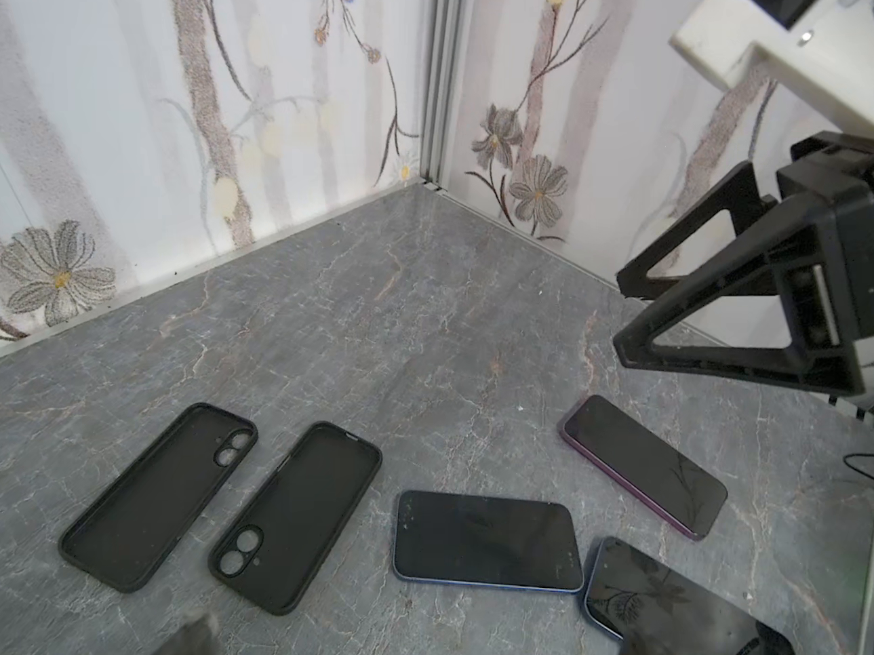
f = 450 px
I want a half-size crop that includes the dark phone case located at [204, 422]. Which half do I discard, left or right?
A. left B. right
B. right
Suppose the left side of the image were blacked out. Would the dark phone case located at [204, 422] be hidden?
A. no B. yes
B. yes
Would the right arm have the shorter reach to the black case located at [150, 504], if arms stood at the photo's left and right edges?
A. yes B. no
B. no
